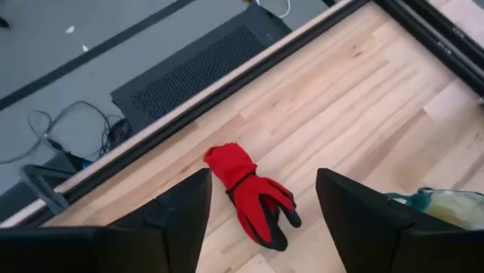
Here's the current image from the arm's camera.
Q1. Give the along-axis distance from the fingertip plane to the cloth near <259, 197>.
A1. 219 mm

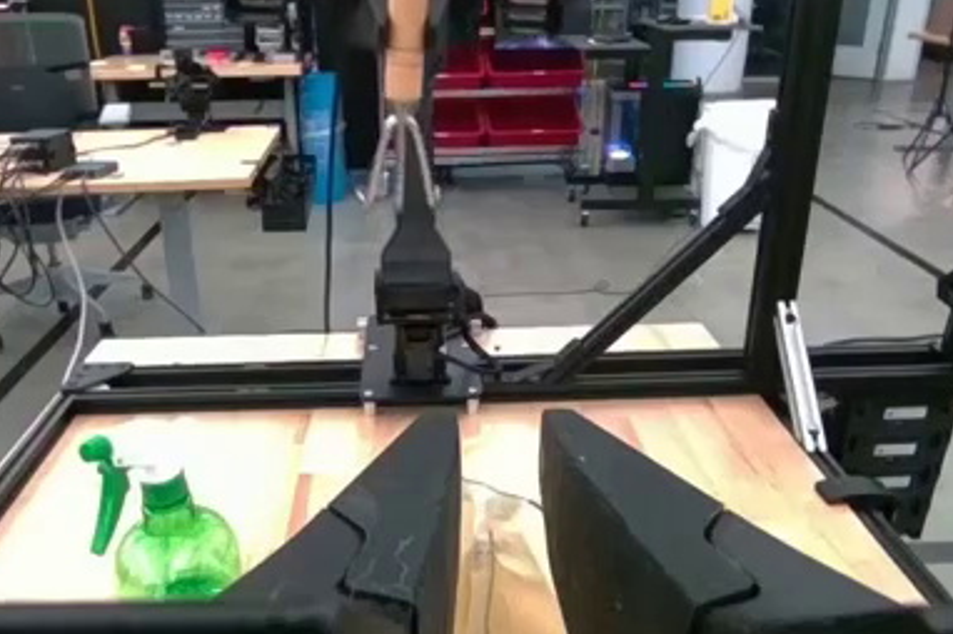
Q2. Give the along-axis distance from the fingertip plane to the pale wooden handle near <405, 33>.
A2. 274 mm

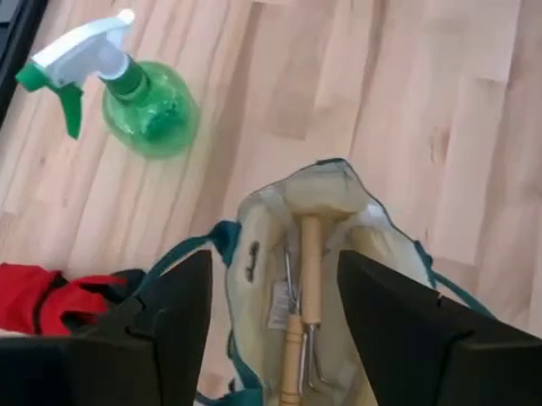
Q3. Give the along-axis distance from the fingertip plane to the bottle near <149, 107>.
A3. 237 mm

